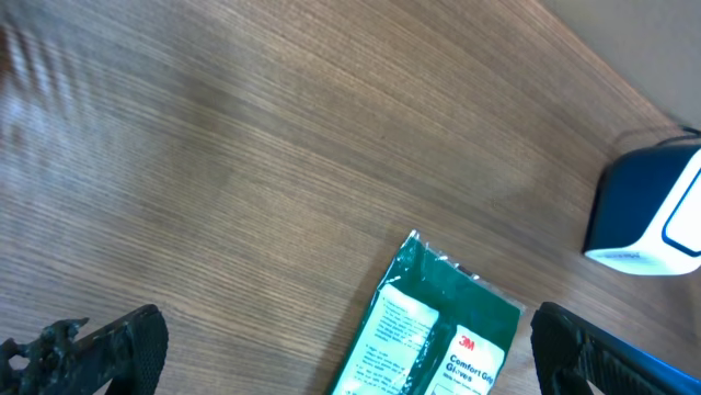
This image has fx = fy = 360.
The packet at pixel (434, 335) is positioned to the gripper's right.
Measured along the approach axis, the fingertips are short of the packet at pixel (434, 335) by 13.0 cm.
